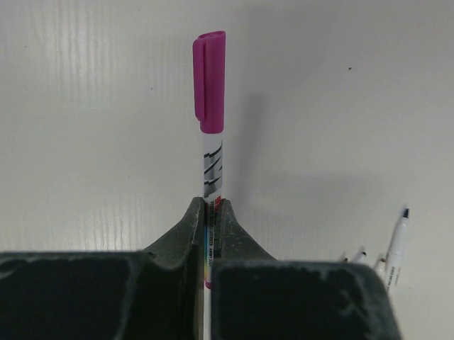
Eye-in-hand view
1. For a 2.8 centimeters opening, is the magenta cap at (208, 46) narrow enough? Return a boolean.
true
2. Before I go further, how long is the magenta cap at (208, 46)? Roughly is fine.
about 4 centimeters
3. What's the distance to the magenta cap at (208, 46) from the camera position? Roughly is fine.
about 11 centimeters
